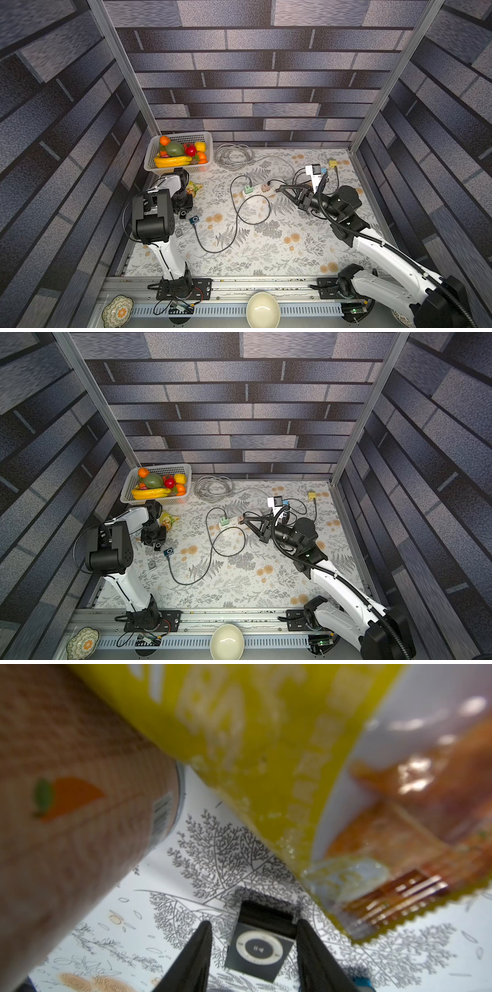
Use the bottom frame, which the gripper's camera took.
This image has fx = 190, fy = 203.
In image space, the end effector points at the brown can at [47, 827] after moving up.
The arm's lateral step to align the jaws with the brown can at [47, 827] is 3cm left.
